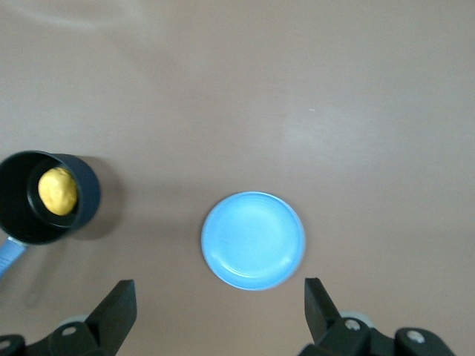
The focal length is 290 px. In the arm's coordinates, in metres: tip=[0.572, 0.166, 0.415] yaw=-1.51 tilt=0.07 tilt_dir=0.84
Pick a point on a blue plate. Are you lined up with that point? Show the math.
Blue plate: at (254, 239)
Where the gripper would land: (242, 196)
Gap right in the image ≈ 0.023 m
Gap up in the image ≈ -0.089 m
Image right, in the arm's axes = (cos(yaw), sin(yaw)) = (cos(-1.51), sin(-1.51)) = (0.061, -0.998)
Image up, in the arm's axes = (-sin(yaw), cos(yaw)) = (0.998, 0.061)
Move = gap right × image right + gap up × image up = 0.023 × (0.061, -0.998) + (-0.089) × (0.998, 0.061) = (-0.087, -0.028) m
Target = tip + move = (0.572, 0.166) + (-0.087, -0.028) = (0.485, 0.138) m
Distance to move = √((-0.087)² + (-0.028)²) = 0.091 m
Lined up (within 0.02 m)? 0.091 ≥ 0.02, so no
